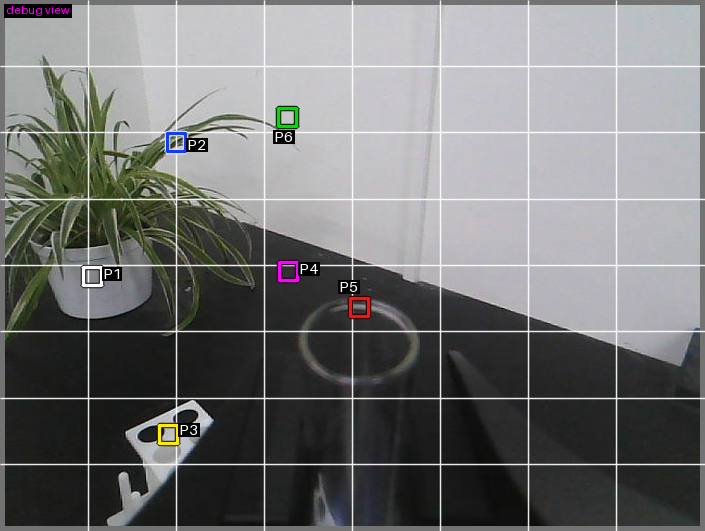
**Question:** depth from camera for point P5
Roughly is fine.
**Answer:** about 10 centimeters

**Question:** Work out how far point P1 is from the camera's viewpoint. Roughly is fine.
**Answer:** about 78 centimeters

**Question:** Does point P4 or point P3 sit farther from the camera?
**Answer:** point P4

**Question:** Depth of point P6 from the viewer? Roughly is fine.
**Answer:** about 101 centimeters

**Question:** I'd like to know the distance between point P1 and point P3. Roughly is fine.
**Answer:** about 38 centimeters

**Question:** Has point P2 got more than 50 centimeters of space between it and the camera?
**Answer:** yes

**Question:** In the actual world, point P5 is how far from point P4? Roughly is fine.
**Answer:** about 88 centimeters

